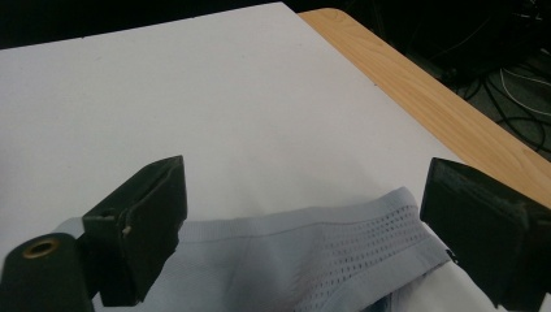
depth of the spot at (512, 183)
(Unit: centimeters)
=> 23.4 cm
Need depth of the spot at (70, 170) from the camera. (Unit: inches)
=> 7.9 in
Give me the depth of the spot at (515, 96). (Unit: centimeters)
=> 130.4 cm
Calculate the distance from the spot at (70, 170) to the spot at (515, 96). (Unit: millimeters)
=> 1701 mm
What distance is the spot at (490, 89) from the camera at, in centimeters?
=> 133.0 cm
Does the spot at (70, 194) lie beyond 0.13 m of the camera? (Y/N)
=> Y
